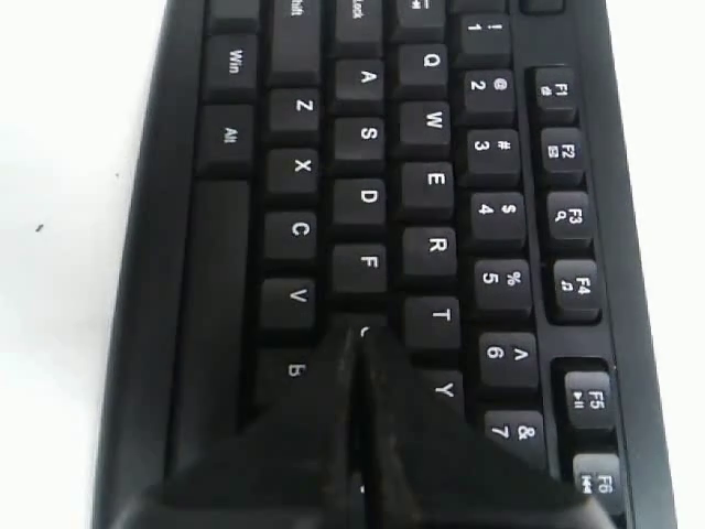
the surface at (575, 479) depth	0.13 metres
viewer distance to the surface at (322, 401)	0.08 metres
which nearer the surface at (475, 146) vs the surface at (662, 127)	The surface at (475, 146)
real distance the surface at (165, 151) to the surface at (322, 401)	0.11 metres
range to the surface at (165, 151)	0.16 metres
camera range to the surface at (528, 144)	0.16 metres
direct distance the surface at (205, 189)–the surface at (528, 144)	0.09 metres
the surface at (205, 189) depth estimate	0.16 metres
